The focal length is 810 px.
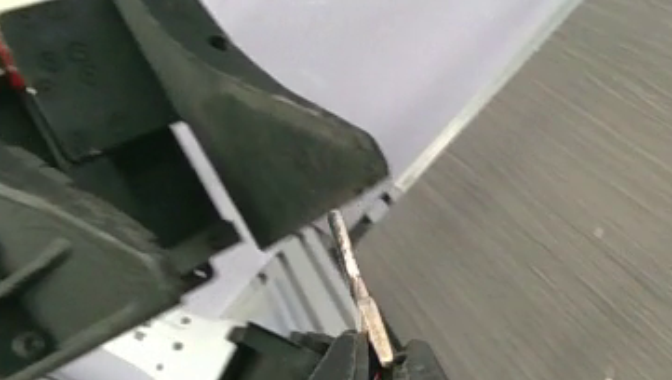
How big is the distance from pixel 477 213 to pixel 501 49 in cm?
24.2

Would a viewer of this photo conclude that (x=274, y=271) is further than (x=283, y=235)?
Yes

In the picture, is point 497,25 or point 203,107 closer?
point 203,107

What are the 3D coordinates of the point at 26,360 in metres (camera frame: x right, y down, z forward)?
(-0.080, 0.044, 0.211)

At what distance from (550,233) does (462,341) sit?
0.104 meters

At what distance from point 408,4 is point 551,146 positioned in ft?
0.740

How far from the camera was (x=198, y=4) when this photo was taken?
0.264 m

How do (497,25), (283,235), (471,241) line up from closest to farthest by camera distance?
(283,235)
(471,241)
(497,25)

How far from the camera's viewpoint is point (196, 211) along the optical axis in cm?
27.1

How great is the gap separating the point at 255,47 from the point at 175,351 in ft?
1.097

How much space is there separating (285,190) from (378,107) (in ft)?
1.959

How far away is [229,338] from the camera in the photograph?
516 millimetres

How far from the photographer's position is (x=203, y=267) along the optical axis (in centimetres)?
26.5

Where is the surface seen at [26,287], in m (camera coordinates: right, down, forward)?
(-0.078, 0.025, 0.208)

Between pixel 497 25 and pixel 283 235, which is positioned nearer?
pixel 283 235

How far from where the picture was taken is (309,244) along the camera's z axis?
826 millimetres

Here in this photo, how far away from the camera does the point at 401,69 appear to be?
0.813 m

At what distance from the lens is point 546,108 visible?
67.8 cm

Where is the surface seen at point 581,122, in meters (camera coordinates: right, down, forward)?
(0.196, -0.054, 0.634)

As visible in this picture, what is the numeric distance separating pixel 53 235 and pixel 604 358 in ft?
1.297

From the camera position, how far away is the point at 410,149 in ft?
2.790

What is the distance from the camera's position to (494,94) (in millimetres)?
746

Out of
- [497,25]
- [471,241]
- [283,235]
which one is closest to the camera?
[283,235]
